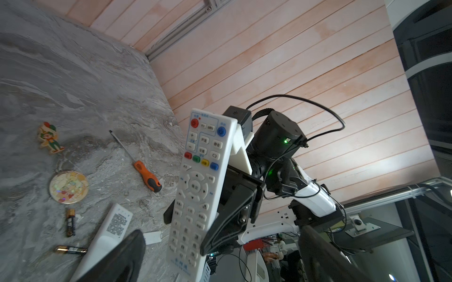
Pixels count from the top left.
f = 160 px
Which side of the round badge at pixel column 68, row 188 is the screwdriver at pixel column 151, row 181 on in the image, left or right?

right

Seen from the camera, does the screwdriver at pixel column 151, row 181 have to move closer or farther to get over to the round badge at pixel column 68, row 188?

closer

